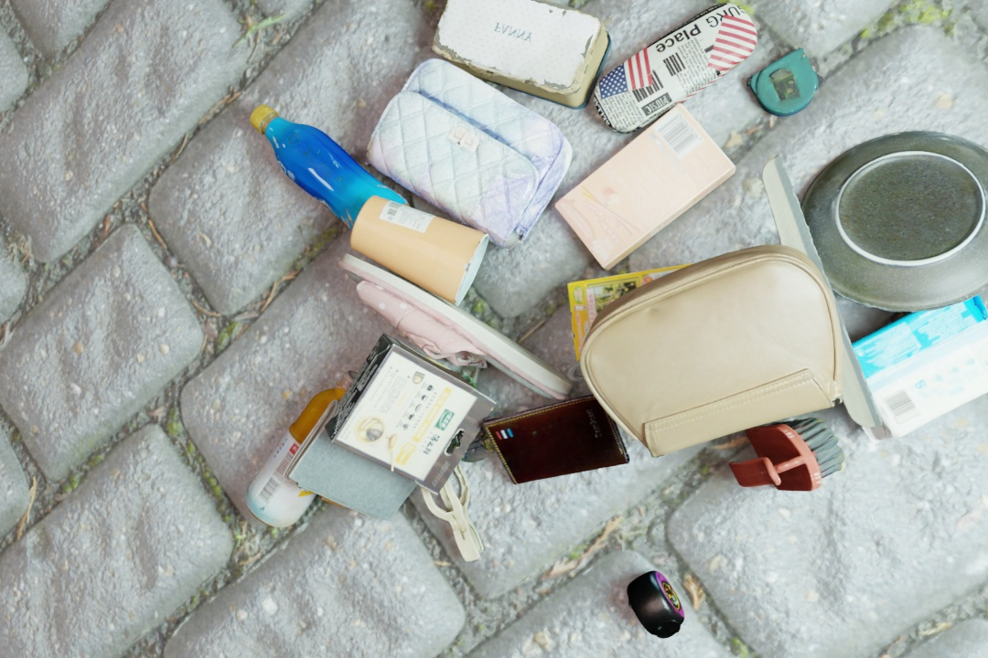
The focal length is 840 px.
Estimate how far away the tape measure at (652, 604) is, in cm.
80.0
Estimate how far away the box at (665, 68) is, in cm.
82.1
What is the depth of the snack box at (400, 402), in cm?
83.0
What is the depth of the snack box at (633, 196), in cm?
83.0
